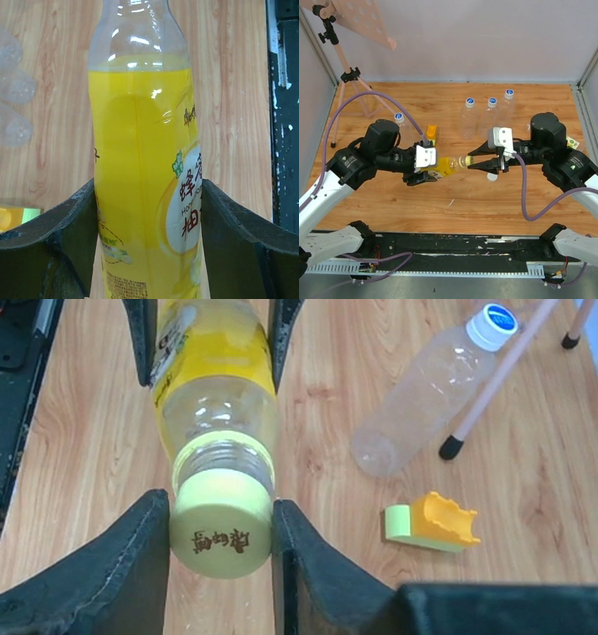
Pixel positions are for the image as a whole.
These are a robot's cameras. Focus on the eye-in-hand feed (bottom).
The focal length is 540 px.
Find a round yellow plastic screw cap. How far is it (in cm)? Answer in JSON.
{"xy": [222, 526], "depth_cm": 13.8}
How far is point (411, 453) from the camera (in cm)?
52.8
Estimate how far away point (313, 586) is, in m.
0.084
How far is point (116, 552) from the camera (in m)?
0.102
